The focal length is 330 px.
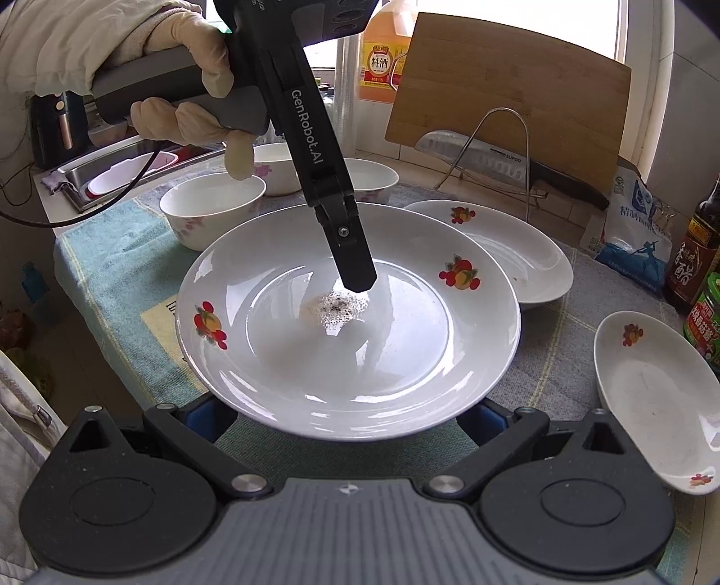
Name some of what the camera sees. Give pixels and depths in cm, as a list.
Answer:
- bamboo board (508,90): 37.6 cm
- sink (74,175): 74.1 cm
- cleaver (500,157): 40.9 cm

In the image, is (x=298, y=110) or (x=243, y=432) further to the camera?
(x=243, y=432)

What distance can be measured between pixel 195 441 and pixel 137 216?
1.442 ft

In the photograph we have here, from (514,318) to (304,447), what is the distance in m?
0.12

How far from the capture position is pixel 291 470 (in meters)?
0.16

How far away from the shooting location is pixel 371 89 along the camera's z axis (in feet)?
1.82

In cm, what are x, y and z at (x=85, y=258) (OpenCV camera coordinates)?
(-32.3, -6.2, 31.5)

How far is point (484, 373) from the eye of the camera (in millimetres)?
122

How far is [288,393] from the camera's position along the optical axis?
134mm

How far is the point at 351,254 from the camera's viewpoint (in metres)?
0.14

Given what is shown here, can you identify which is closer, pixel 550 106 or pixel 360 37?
pixel 550 106

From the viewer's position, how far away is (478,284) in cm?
17.1

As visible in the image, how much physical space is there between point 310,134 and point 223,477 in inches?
4.63

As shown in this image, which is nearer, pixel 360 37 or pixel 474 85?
pixel 474 85

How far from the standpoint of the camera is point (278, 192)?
0.41 metres

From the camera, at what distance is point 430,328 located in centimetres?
16.7

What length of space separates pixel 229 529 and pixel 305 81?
142mm

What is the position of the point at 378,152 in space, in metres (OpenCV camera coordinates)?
(0.059, -0.314, 0.619)
